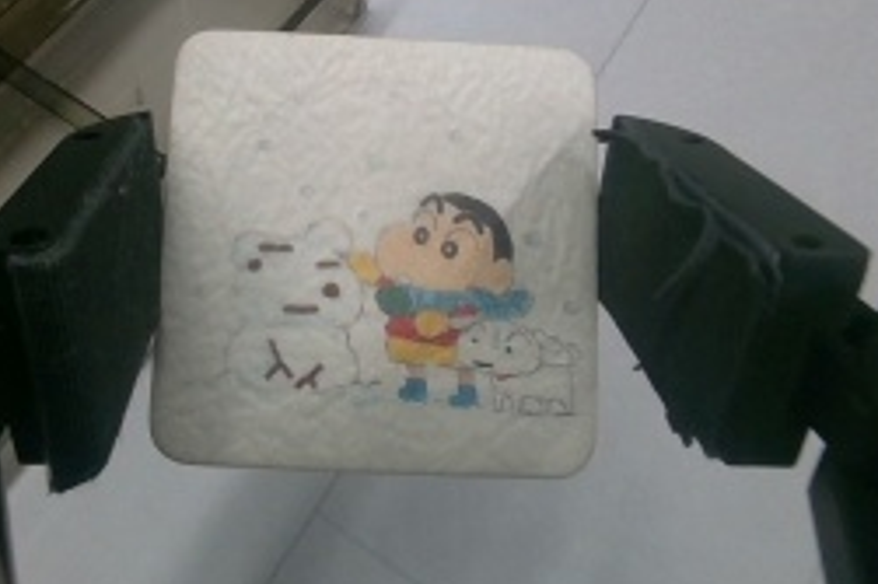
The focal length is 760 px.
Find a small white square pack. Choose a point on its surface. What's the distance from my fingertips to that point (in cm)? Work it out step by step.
Where the fingertips would meet: pixel (362, 208), depth ≈ 10.8 cm
Small white square pack: pixel (376, 330), depth ≈ 8.9 cm
Forward = object depth − fingertip depth = 8.9 − 10.8 = -1.9 cm
Right of the fingertips ≈ 0.1 cm
Down from the fingertips ≈ 1.5 cm
Straight-line distance = √(forward² + right² + down²) = √((-1.9)² + 0.1² + 1.5²) = 2.4 cm
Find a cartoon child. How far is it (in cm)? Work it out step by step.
Pixel: (439, 267)
Edges: (385, 325), (513, 278)
Span in pixels = √((513 − 385)² + (325 − 278)²) = 136 px
Actual span ≈ 1.6 cm
Distance = focal length × actual span / span in pixels = 760 × 1.6 / 136 = 8.9 cm
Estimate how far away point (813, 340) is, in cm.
6.9
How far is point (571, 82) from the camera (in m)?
0.09
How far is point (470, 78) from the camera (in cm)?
9.4
